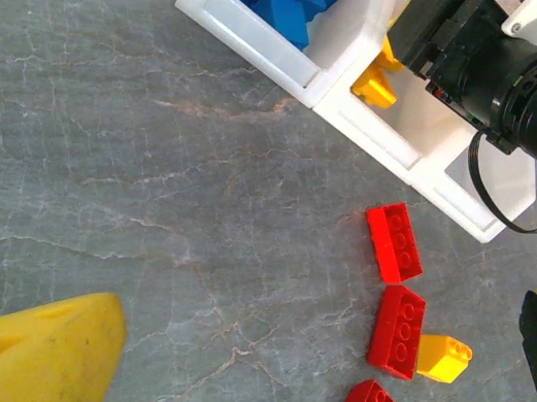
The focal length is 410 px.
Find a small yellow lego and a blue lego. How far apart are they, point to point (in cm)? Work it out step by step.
Small yellow lego: at (444, 357), depth ≈ 33.1 cm
Blue lego: at (281, 11), depth ≈ 30.9 cm
Offset in the image plane ≈ 30.5 cm
Depth offset = 33.1 − 30.9 = 2.2 cm
Straight-line distance = √(offset in the image plane² + depth offset²) = √(30.5² + 2.2²) = 30.6 cm
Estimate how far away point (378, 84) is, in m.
0.367
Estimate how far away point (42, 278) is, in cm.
20.1
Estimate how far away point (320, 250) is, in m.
0.315
